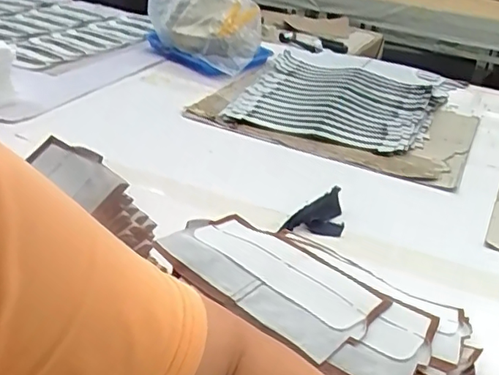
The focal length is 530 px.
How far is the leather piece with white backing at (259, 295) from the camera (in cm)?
55.8
